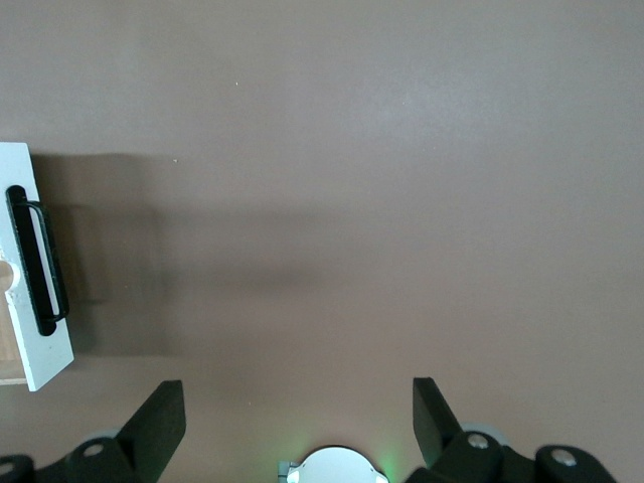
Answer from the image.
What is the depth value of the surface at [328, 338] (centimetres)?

66.5

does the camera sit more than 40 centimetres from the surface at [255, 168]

yes

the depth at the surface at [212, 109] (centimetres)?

59.6

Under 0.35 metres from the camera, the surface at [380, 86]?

no

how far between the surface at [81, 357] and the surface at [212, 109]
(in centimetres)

51.4

